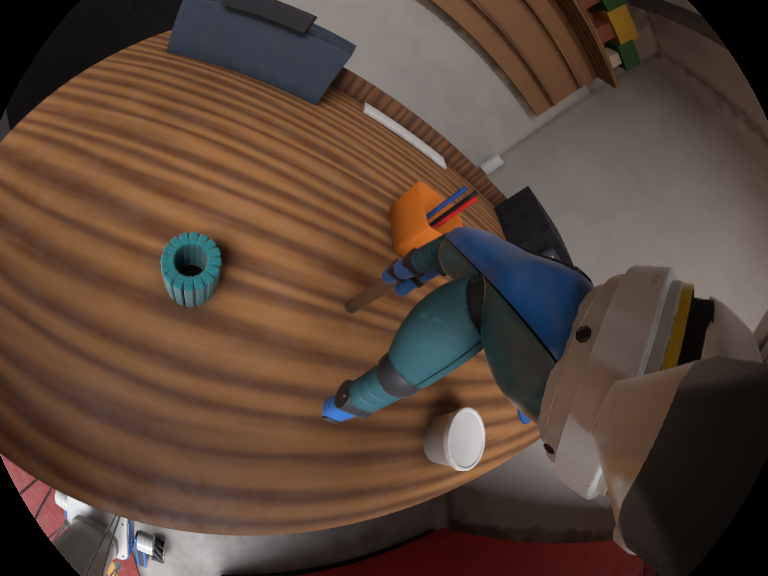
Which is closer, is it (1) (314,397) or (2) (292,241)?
(1) (314,397)

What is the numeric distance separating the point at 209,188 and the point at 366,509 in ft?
1.612

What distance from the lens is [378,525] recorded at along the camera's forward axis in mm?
1005

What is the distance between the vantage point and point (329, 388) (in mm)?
294

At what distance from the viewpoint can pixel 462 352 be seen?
0.084 metres

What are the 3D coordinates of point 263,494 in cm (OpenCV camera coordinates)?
(-12.9, 22.2, 18.5)

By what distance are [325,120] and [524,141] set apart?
200.6 cm

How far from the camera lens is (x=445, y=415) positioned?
35.8 centimetres

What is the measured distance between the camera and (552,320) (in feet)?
0.172

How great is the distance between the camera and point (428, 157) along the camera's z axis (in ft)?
2.817

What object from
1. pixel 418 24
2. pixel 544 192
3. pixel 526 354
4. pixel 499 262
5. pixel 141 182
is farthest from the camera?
pixel 544 192

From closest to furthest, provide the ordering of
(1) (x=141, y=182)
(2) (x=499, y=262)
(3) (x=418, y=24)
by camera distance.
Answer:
(2) (x=499, y=262) < (1) (x=141, y=182) < (3) (x=418, y=24)

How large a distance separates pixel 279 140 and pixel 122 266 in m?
0.363

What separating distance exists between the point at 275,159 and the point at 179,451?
45.4 centimetres

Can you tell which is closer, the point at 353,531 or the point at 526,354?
the point at 526,354

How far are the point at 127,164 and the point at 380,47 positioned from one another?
1734 mm

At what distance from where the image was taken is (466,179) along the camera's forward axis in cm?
104.4

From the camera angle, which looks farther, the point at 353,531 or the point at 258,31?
the point at 353,531

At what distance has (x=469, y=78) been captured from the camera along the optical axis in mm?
1313

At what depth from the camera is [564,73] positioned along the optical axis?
3.333 ft

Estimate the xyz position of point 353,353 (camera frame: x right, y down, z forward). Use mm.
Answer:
(-42, 90, 338)

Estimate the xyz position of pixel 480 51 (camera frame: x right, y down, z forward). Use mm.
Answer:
(667, -1634, 1104)

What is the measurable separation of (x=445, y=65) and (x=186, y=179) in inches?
72.80
